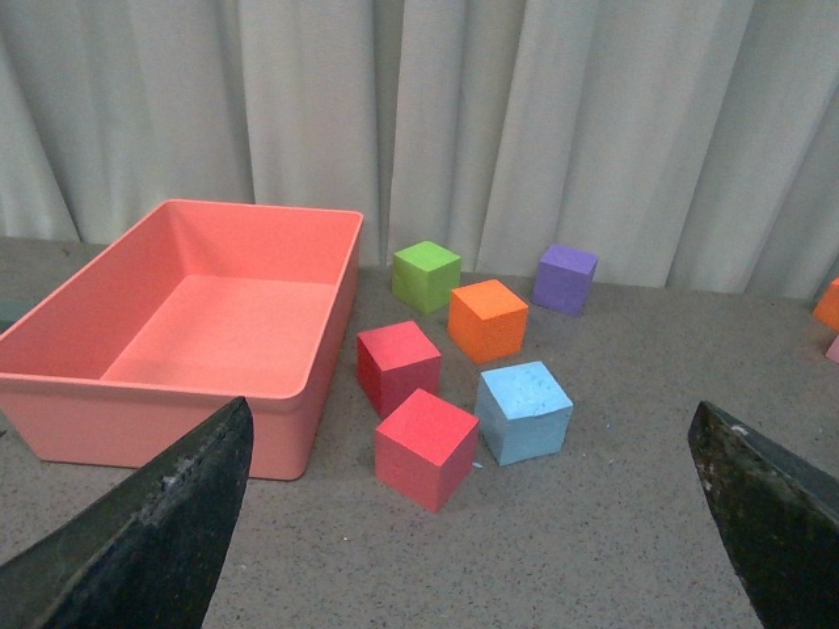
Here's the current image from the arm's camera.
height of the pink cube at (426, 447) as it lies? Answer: 6.0 centimeters
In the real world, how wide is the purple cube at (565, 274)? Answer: 6.4 centimeters
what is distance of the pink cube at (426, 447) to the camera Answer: 38.7 centimeters
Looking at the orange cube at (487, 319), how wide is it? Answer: 8.2 centimeters
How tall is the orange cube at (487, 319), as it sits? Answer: 6.1 centimeters
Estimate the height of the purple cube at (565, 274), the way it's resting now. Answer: 6.2 centimeters
